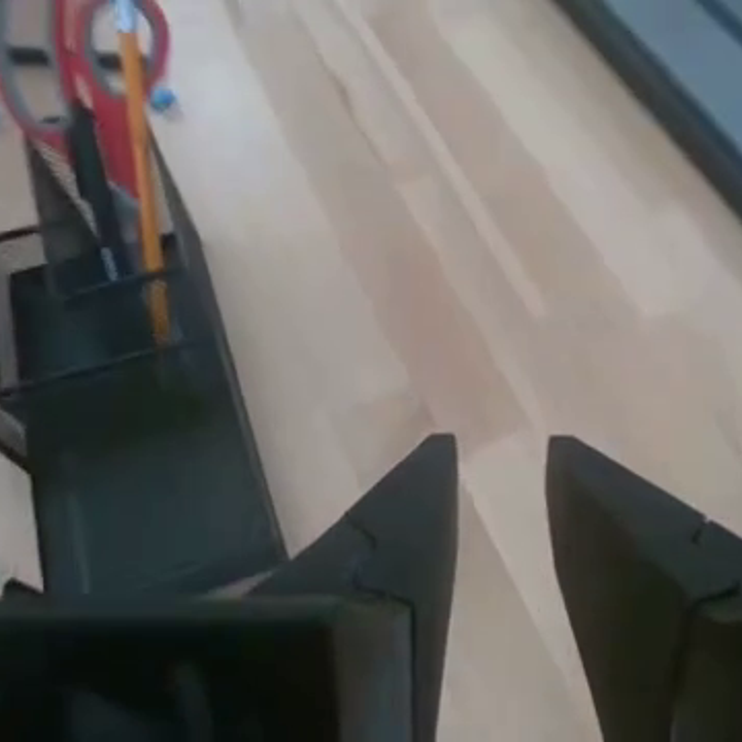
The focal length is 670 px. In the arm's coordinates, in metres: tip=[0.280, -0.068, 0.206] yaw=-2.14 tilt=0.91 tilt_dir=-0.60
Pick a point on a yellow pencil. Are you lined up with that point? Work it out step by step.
Yellow pencil: at (135, 79)
Where the gripper would land if lowered vertically: (437, 668)
Error right in the picture: about -0.140 m
Error up in the picture: about 0.218 m
Picture right, in the arm's axes = (cos(yaw), sin(yaw)) = (cos(-2.14), sin(-2.14)) = (-0.539, -0.842)
Picture up, in the arm's axes = (-sin(yaw), cos(yaw)) = (0.842, -0.539)
Move = error right * picture right + error up * picture up = -0.140 * (-0.539, -0.842) + 0.218 * (0.842, -0.539) = (0.259, 0.000) m
New position = tip + move = (0.280, -0.068) + (0.259, 0.000) = (0.539, -0.068) m
Distance to move = sqrt(0.259^2 + 0.000^2) = 0.259 m
Lined up (within 0.02 m)? 0.259 >= 0.02, so no
